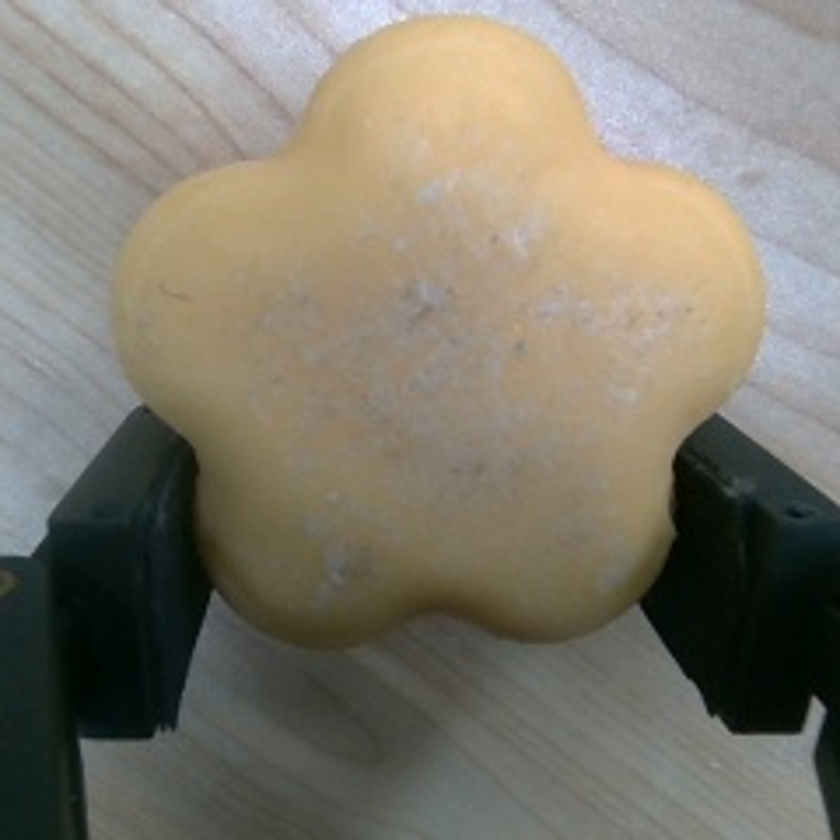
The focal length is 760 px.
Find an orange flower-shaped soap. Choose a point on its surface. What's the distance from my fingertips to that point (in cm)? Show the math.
Where the fingertips would meet: at (433, 463), depth ≈ 11.2 cm
Orange flower-shaped soap: at (439, 334), depth ≈ 6.8 cm
Ahead = object depth − fingertip depth = 6.8 − 11.2 = -4.4 cm
Right of the fingertips ≈ -0.3 cm
Down from the fingertips ≈ -1.4 cm
Total distance = √(ahead² + right² + down²) = √((-4.4)² + (-0.3)² + (-1.4)²) = 4.6 cm
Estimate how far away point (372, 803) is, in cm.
12.0
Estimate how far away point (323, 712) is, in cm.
11.6
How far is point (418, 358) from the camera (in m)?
0.068
